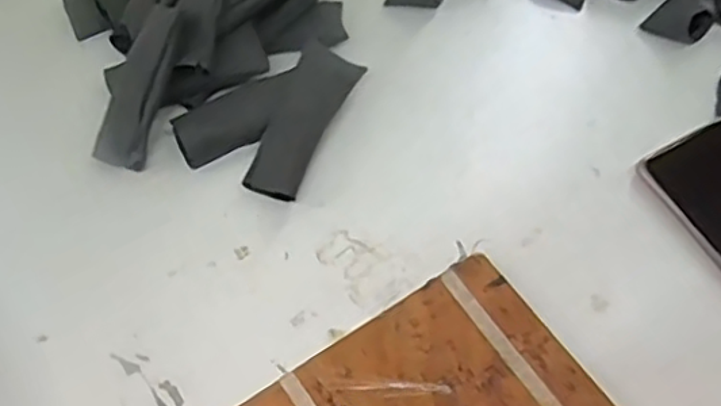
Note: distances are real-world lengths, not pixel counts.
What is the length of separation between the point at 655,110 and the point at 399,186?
0.600ft

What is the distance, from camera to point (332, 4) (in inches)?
21.70

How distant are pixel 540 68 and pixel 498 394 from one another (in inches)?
9.34

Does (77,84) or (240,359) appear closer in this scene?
(240,359)

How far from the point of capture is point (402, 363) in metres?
0.409

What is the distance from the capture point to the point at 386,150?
1.610 feet

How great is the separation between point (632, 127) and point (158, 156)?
310 mm

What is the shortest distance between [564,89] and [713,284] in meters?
0.159

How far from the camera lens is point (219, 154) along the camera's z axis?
18.96 inches

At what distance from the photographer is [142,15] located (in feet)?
1.627

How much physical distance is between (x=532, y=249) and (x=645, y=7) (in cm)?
21.3

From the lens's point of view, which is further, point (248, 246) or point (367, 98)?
point (367, 98)

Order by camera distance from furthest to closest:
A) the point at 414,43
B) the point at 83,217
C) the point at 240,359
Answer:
the point at 414,43 > the point at 83,217 > the point at 240,359

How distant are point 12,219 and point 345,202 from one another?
211mm

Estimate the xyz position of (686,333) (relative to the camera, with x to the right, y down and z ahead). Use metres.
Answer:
(0.182, 0.074, 0.434)

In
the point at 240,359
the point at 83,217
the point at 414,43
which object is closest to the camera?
the point at 240,359

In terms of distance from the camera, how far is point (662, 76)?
538 mm

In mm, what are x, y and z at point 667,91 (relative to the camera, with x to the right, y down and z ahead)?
(206, -74, 532)

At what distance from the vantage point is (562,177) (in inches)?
19.30

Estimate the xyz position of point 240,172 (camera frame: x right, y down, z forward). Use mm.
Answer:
(-76, -19, 473)

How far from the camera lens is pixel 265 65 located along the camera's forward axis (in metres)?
0.501

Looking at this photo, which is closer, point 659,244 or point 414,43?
point 659,244

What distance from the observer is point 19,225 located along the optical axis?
1.511 feet
